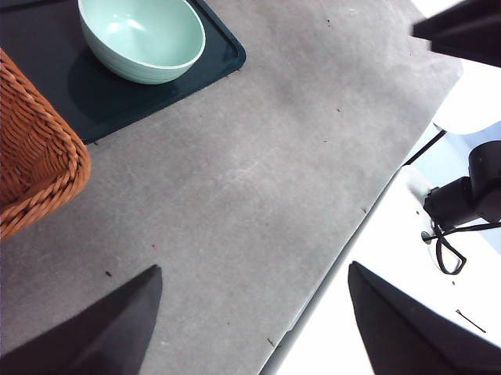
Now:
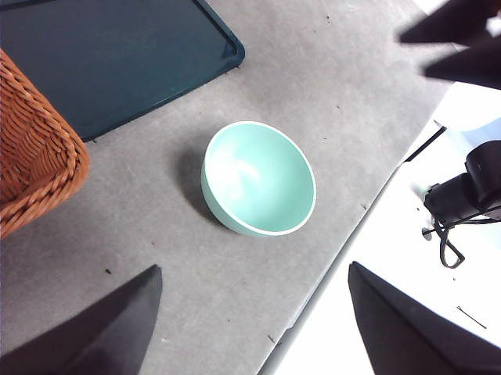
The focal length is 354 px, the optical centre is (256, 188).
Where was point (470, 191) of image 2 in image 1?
[469, 195]
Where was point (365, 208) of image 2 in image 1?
[365, 211]
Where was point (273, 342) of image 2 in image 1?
[273, 346]
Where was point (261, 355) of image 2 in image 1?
[260, 359]
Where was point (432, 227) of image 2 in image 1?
[432, 232]
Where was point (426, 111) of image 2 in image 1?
[426, 114]
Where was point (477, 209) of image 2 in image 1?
[477, 214]
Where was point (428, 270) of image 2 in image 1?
[428, 274]
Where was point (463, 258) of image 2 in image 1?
[464, 260]
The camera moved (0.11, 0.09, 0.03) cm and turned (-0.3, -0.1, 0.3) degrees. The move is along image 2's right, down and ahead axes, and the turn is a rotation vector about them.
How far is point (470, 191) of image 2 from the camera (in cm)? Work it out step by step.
Match in image 1: (469, 195)
Lens distortion: small
With the camera's turn undone = (469, 195) rotated by (0.3, 0.1, -0.3) degrees = (470, 192)
Disparity in y = 192 - 191 = 1 px, too small to triangulate
Depth by eye: about 46.1 cm
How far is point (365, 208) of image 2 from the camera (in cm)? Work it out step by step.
Match in image 1: (365, 211)
Lens distortion: small
With the camera's turn undone = (365, 211) rotated by (0.3, 0.1, -0.3) degrees = (366, 209)
Disparity in x = 366 - 365 = 1 px, too small to triangulate
Depth by eye: about 47.0 cm
